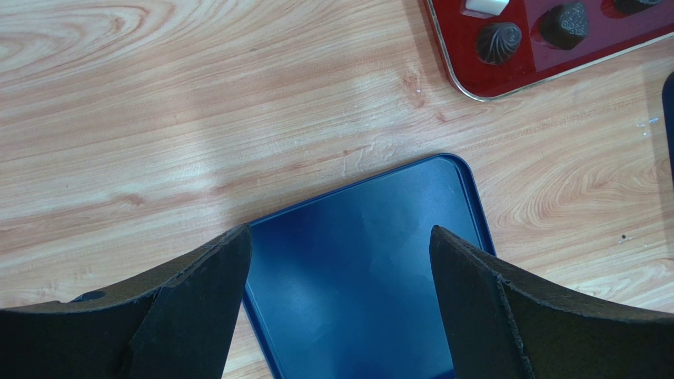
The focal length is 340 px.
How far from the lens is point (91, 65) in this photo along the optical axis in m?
0.219

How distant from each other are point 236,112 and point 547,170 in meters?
0.244

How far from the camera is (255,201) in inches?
9.55

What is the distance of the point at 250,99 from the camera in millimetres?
235

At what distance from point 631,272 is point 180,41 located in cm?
40.3

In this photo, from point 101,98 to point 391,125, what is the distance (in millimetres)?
197

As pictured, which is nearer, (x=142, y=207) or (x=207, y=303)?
(x=207, y=303)

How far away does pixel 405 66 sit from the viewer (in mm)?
248

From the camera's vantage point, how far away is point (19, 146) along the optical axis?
21.8 cm

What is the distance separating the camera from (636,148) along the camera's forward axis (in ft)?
0.925

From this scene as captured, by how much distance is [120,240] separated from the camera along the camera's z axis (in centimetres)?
23.2

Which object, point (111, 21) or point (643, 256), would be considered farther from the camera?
point (643, 256)

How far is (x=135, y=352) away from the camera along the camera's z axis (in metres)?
0.066

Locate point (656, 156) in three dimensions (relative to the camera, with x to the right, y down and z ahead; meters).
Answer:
(0.266, -0.031, 0.285)

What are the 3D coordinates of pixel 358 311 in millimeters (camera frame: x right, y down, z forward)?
(13, 91, 262)

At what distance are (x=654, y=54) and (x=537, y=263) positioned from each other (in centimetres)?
19.5

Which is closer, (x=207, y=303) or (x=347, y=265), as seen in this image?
(x=207, y=303)

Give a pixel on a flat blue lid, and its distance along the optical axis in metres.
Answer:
(364, 268), 0.259 metres
